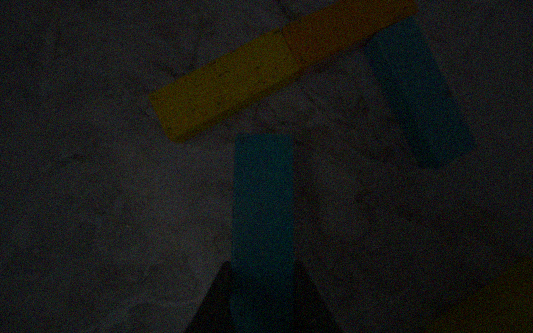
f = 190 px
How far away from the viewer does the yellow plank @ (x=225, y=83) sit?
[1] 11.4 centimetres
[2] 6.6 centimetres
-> 1
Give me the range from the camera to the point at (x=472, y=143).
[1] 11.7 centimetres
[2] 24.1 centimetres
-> 1
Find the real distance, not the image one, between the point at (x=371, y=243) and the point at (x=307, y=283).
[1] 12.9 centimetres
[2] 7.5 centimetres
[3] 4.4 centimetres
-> 2
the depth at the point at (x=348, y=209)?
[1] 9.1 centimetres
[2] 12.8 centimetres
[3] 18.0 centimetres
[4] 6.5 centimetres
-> 2
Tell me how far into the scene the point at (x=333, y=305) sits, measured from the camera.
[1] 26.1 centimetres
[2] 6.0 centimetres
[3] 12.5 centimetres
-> 3
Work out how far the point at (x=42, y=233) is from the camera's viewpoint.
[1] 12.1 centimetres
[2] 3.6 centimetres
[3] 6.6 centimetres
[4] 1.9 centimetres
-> 1
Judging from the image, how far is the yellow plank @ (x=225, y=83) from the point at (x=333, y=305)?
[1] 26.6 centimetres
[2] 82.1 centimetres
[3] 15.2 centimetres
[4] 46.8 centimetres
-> 3
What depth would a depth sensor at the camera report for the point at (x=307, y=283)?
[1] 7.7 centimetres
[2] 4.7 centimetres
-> 1
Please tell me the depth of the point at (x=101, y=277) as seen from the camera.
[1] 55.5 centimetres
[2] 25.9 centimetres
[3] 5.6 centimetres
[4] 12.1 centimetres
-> 4
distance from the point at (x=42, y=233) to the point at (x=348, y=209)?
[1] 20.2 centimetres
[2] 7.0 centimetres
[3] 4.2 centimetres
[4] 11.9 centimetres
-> 1
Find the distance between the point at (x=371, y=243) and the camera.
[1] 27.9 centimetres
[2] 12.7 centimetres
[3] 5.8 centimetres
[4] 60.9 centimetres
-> 2
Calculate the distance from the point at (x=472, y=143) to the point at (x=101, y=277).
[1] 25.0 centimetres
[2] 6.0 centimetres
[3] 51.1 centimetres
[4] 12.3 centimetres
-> 1
